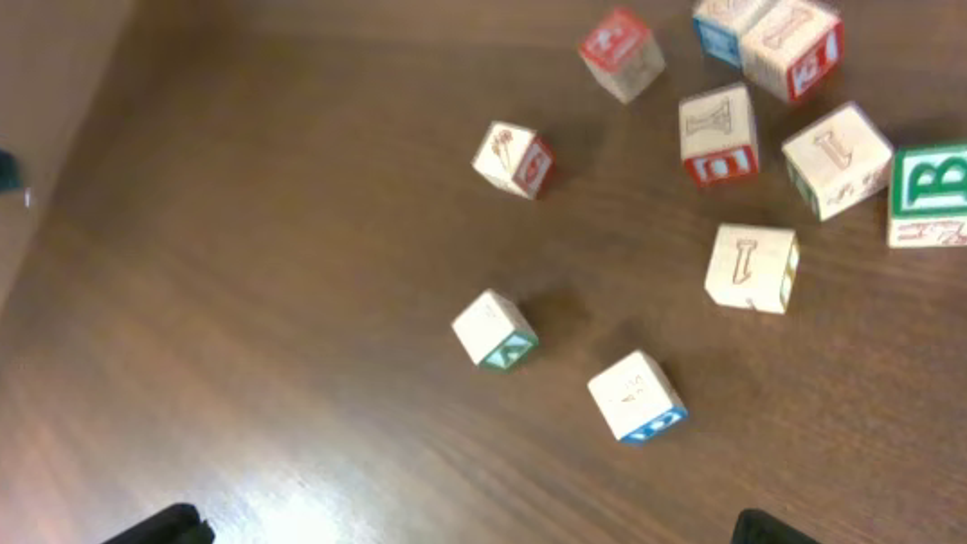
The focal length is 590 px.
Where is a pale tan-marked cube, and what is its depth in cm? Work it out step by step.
Pixel: (751, 267)
Opposite edges: (710, 259), (795, 274)
Apparent span = sqrt((795 - 710)**2 + (274 - 259)**2) = 86 px
Actual span ~ 3.5 cm
Depth = focal length * actual span / apparent span = 590 * 3.5 / 86 = 24.0 cm
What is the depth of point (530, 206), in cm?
36.0
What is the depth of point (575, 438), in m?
0.307
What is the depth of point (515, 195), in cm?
36.8
